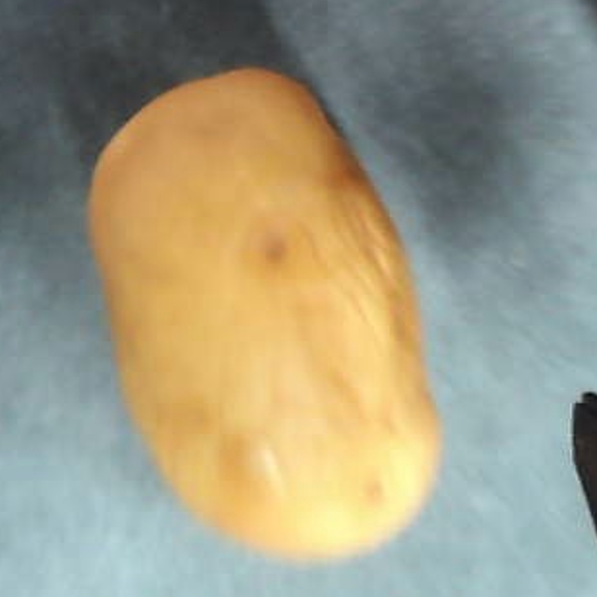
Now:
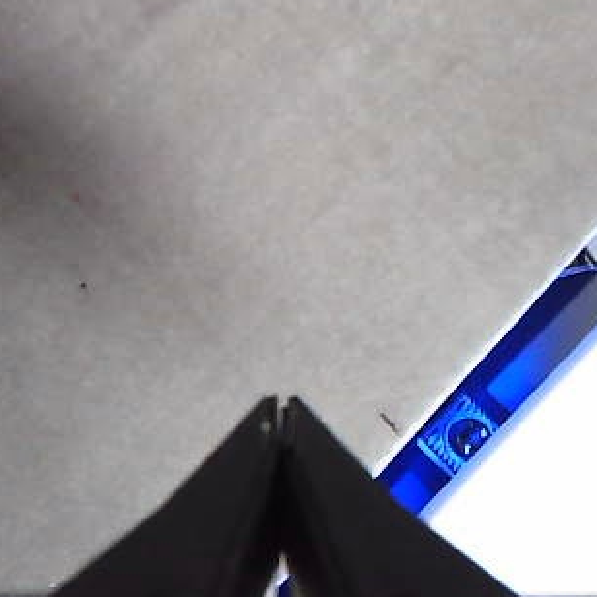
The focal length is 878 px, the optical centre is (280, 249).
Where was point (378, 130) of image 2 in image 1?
[486, 398]
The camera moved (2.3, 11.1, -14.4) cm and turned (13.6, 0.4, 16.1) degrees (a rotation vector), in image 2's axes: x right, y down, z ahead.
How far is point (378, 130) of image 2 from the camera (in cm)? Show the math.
Same point in image 1: (486, 398)
Lens distortion: small
With the camera's turn undone = (486, 398) rotated by (-13.6, -0.4, -16.1) degrees = (558, 554)
Parallax in y = 554 - 130 = 424 px
Pixels from centre = 554 - 249 = 305 px
Depth = (focal length * move down - pixels from centre * move ahead) / parallax = (878 * 11.1 - 305 * (-14.4)) / 424 = (9745.8 - (-4392)) / 424 = 14137.8 / 424 = 33.3 cm
